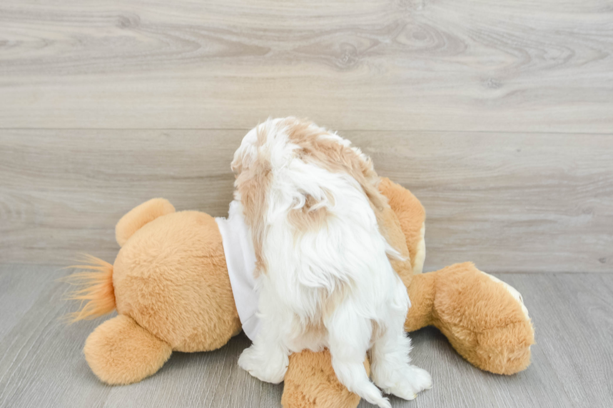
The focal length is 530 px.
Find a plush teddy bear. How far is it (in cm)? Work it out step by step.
Location: (208, 315)
Edges: (74, 293), (527, 312)
Size in the image = sqrt((527 - 74)^2 + (312 - 293)^2) = 453 px
Real size ≈ 43.0 cm
Depth = focal length * real size / size in the image = 530 * 43.0 / 453 = 50.3 cm
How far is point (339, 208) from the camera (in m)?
0.418
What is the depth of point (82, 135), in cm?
59.6
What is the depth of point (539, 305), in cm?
60.1
